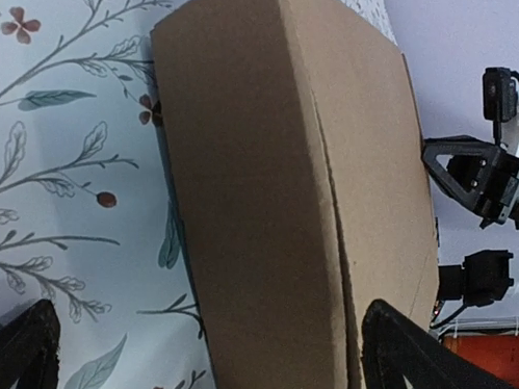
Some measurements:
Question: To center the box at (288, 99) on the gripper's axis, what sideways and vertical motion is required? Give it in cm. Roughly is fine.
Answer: Move the gripper 2 cm to the right and 5 cm up.

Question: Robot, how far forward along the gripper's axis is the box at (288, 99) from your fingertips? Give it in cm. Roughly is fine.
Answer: Something like 4 cm.

